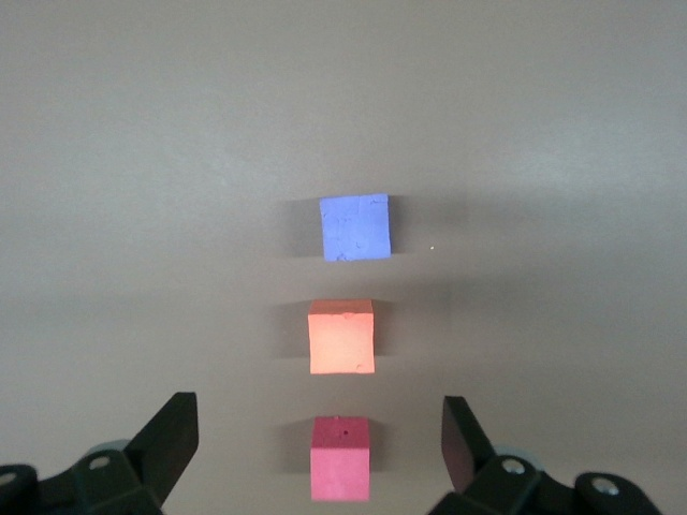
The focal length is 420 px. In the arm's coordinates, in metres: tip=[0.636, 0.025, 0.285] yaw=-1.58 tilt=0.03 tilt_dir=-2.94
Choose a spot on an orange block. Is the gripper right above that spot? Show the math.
Orange block: at (341, 324)
Spot straight below the gripper: (335, 287)
Gap right in the picture ≈ 0.006 m
Gap up in the picture ≈ -0.025 m
Picture right, in the arm's axes = (cos(yaw), sin(yaw)) = (cos(-1.58), sin(-1.58)) = (-0.009, -1.000)
Picture up, in the arm's axes = (-sin(yaw), cos(yaw)) = (1.000, -0.009)
Move = gap right × picture right + gap up × picture up = 0.006 × (-0.009, -1.000) + (-0.025) × (1.000, -0.009) = (-0.025, -0.006) m
Goal = tip + move = (0.636, 0.025) + (-0.025, -0.006) = (0.611, 0.019) m
Distance to move = √((-0.025)² + (-0.006)²) = 0.026 m
Lined up (within 0.02 m)? 0.026 ≥ 0.02, so no
